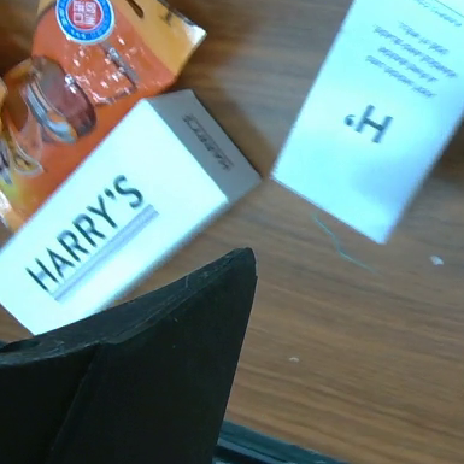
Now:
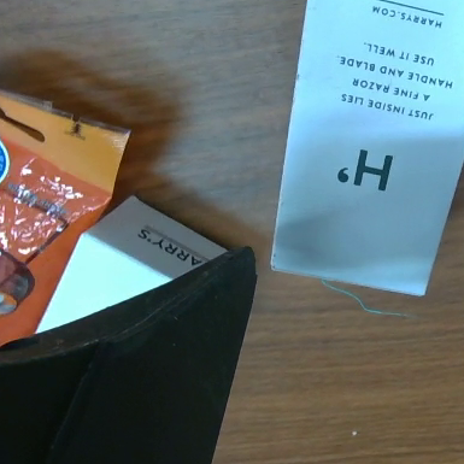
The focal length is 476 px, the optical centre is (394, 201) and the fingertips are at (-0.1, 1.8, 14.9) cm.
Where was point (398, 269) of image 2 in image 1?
[367, 214]
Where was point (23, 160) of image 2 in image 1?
[122, 28]
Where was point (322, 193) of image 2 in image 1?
[329, 130]
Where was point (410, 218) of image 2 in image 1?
[390, 174]
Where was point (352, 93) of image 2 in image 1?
[376, 57]
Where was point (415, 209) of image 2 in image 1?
[395, 167]
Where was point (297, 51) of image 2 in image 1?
[346, 13]
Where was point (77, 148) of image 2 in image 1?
[163, 32]
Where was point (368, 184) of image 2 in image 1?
[366, 134]
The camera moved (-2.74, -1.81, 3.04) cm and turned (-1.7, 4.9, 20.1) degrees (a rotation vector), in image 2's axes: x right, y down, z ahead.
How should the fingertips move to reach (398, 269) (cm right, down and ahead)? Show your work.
In image 1: (367, 214)
Lens distortion: small
Corrected for the turn = (367, 214) rotated by (1.7, -4.9, -20.1) degrees = (330, 216)
Parallax in x = 330 − 398 = -68 px
Pixels from centre = 330 − 394 = -64 px
Depth = (focal length × move right − pixels from centre × move ahead) / parallax = (476 × (-2.74) − (-64) × 3.04) / (-68) = (-1304.24 − (-194.56)) / (-68) = -1109.68 / (-68) = 16.3 cm
Right of the camera = (x − centre x) × depth / focal length = (398 − 394) × 16.3 / 476 = 0.1 cm
Down from the camera = (y − centre y) × depth / focal length = (269 − 201) × 16.3 / 476 = 2.3 cm
From the fingertips = (right, down, depth) − fingertips = (0.1, 2.3, 16.3) − (-0.1, 1.8, 14.9) = (0.2, 0.5, 1.4) cm
Between the fingers? maybe
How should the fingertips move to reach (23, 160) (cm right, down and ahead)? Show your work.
In image 1: (122, 28)
Lens distortion: small
Corrected for the turn = (122, 28) rotated by (1.7, -4.9, -20.1) degrees = (13, 120)
Parallax in y = 120 − 160 = -40 px
Pixels from centre = 120 − 201 = -81 px
Depth = (focal length × move down − pixels from centre × move ahead) / parallax = (476 × (-1.81) − (-81) × 3.04) / (-40) = (-861.56 − (-246.24)) / (-40) = -615.32 / (-40) = 15.4 cm
Right of the camera ≈ -12.2 cm
Down from the camera ≈ -1.3 cm
From the fingertips = (right, down, depth) − fingertips = (-12.2, -1.3, 15.4) − (-0.1, 1.8, 14.9) = (-12.1, -3.1, 0.5) cm
Between the fingers? no
